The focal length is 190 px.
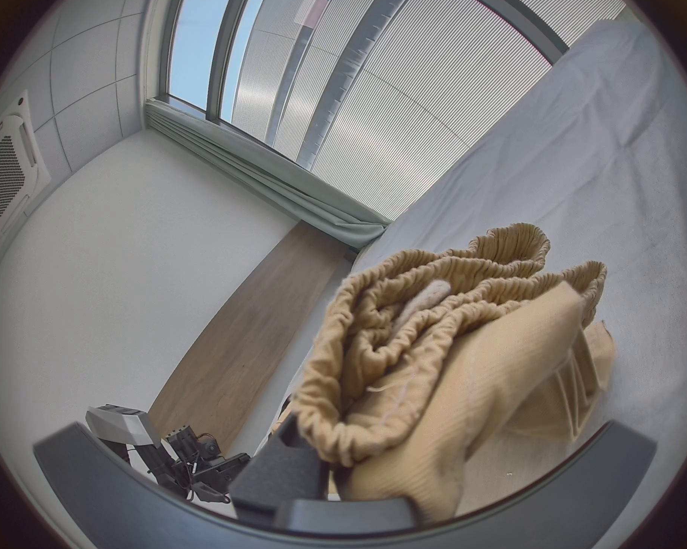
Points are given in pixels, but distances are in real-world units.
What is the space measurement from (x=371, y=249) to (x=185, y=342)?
1.073m

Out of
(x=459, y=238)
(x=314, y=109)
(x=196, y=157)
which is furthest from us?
(x=196, y=157)

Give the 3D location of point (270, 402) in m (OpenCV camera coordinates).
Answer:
(-0.331, 0.581, 0.756)

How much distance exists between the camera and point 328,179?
1.121m

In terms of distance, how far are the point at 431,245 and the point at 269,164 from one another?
1.077 meters

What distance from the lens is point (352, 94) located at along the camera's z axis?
29.46 inches

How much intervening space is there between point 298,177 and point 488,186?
1008 mm

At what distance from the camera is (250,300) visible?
942mm

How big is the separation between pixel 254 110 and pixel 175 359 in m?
1.506

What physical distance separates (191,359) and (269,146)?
1313mm

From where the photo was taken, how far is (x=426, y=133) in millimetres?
767

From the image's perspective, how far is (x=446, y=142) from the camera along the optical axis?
29.92 inches

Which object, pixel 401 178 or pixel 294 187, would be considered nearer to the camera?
pixel 401 178

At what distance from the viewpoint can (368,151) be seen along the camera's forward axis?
93.3 cm

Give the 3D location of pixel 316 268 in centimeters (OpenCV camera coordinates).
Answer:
(-16.4, -3.7, 119.5)

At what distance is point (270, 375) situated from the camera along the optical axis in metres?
0.813

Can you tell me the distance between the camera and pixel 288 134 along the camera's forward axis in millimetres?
1008

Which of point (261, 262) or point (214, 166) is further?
point (214, 166)

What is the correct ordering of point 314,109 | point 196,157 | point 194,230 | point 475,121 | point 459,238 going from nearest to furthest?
1. point 459,238
2. point 475,121
3. point 314,109
4. point 194,230
5. point 196,157

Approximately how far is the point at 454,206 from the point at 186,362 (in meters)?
1.207

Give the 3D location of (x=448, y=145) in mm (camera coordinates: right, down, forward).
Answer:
(513, -623, 767)

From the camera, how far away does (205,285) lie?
2.943ft
